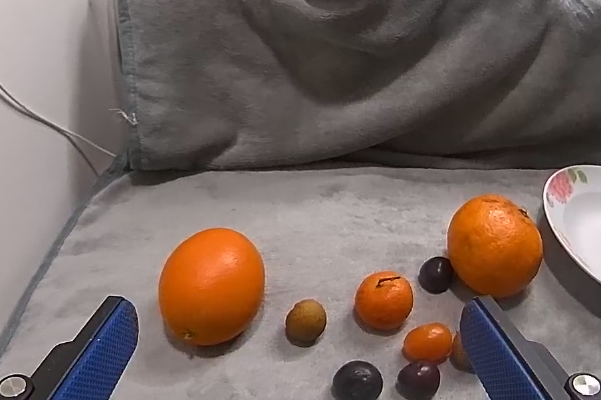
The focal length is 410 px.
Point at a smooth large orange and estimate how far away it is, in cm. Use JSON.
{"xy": [211, 285], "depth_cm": 21.7}
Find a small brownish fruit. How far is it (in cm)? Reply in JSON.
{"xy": [305, 321], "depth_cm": 23.2}
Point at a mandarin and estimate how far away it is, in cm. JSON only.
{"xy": [382, 300], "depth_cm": 23.3}
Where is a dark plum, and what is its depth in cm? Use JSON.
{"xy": [435, 274], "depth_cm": 26.2}
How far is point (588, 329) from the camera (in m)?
0.221
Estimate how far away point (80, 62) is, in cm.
34.4
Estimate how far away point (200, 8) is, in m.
0.333
